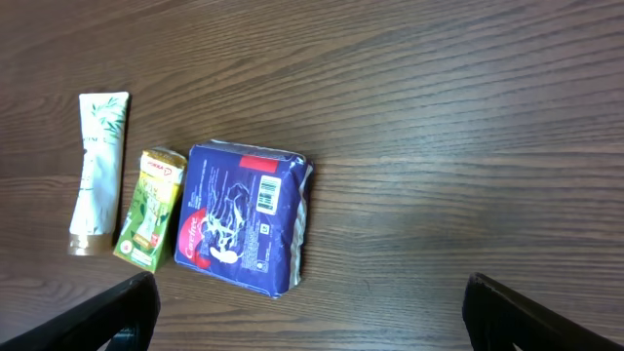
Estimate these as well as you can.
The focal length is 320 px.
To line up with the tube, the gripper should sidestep left.
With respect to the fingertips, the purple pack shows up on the left side of the frame.
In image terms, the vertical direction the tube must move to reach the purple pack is down.
